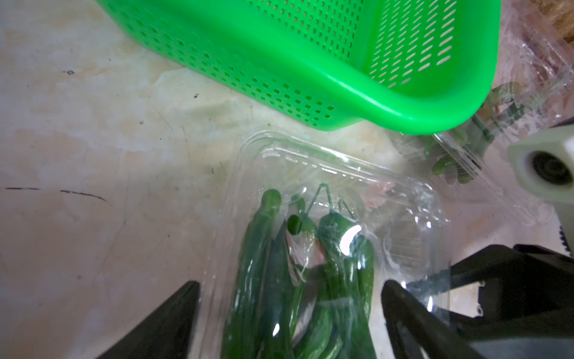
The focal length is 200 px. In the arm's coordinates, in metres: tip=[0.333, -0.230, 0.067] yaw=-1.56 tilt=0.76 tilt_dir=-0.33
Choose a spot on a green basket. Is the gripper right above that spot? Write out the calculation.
Green basket: at (391, 62)
Spot straight below the gripper: (265, 269)
Gap right in the image ≈ 0.091 m
Gap up in the image ≈ 0.149 m
Image right, in the arm's axes = (cos(yaw), sin(yaw)) = (cos(-1.56), sin(-1.56)) = (0.011, -1.000)
Image up, in the arm's axes = (-sin(yaw), cos(yaw)) = (1.000, 0.011)
Move = gap right × image right + gap up × image up = 0.091 × (0.011, -1.000) + 0.149 × (1.000, 0.011) = (0.150, -0.089) m
New position = tip + move = (0.333, -0.230) + (0.150, -0.089) = (0.483, -0.319) m
Distance to move = √(0.150² + (-0.089)²) = 0.174 m
Lined up (within 0.02 m)? 0.174 ≥ 0.02, so no
